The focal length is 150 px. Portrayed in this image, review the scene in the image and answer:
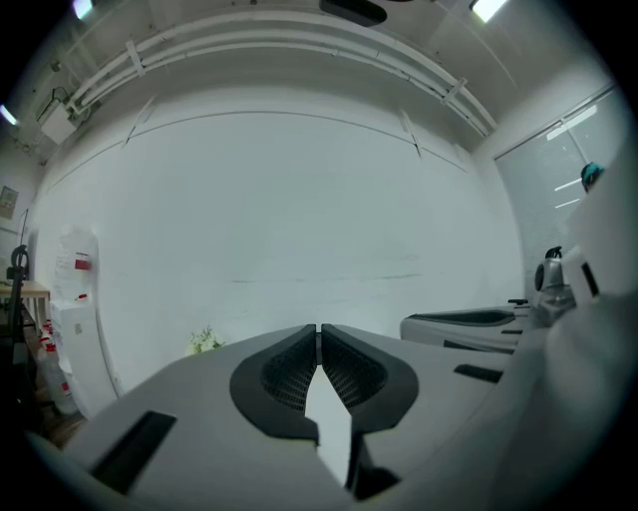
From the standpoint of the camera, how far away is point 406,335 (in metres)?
0.120

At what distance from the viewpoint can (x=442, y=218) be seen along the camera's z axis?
91.9cm

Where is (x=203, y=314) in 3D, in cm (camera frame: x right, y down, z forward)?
(-50.3, 26.6, 53.8)

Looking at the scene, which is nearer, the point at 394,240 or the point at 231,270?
the point at 231,270

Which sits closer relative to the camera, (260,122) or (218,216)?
(218,216)

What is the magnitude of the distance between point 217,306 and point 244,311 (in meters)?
0.123

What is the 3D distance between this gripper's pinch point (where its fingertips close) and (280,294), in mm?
555

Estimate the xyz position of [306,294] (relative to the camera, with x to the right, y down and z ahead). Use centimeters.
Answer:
(-5.5, 18.0, 64.6)

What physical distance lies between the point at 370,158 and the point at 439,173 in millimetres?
739

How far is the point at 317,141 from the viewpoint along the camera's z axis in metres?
0.783

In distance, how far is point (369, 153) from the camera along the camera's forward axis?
2.800 ft

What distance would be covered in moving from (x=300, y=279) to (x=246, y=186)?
522 mm

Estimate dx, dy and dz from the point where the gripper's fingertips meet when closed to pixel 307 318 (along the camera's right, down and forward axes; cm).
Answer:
(-5.9, 23.3, 52.2)

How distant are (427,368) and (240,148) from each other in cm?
101.6

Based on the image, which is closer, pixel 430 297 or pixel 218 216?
pixel 218 216

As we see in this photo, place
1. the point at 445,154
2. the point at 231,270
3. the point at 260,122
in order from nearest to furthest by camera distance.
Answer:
the point at 231,270
the point at 260,122
the point at 445,154

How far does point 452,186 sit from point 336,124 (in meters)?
1.138

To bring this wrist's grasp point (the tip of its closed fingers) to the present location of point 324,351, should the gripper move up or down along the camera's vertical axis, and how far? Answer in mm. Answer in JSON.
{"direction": "down", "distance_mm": 20}

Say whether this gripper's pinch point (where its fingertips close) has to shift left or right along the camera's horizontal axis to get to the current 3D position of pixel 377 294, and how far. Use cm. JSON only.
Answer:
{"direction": "right", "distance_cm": 28.6}

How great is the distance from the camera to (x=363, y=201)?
780 millimetres

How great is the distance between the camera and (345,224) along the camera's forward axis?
73.5cm

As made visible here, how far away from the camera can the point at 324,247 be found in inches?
27.38

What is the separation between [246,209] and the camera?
64.4cm

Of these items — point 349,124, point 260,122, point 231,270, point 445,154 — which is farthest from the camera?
point 445,154

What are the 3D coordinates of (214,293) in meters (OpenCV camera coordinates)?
(-0.449, 0.172, 0.563)

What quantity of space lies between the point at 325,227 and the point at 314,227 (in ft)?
0.175

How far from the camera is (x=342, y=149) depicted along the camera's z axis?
31.92 inches
